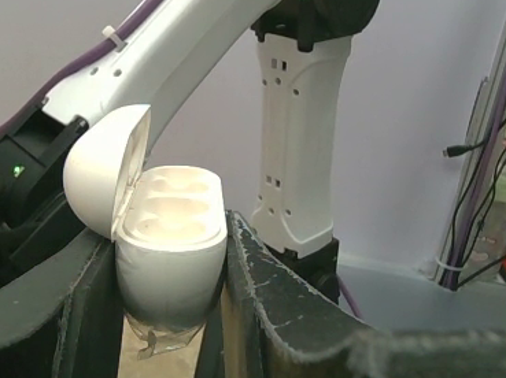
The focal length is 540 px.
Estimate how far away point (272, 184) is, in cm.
46.5
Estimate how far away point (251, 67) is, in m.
0.773
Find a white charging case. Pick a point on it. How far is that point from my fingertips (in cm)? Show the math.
Where the fingertips would meet: pixel (173, 225), depth ~ 14.8 cm
White charging case: pixel (162, 214), depth ~ 12.1 cm
Forward = object depth - fingertip depth = 12.1 - 14.8 = -2.7 cm
Right of the fingertips ~ -0.1 cm
Down from the fingertips ~ -0.7 cm
Total distance = sqrt(forward**2 + right**2 + down**2) = sqrt((-2.7)**2 + (-0.1)**2 + (-0.7)**2) = 2.8 cm
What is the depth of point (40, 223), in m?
0.274
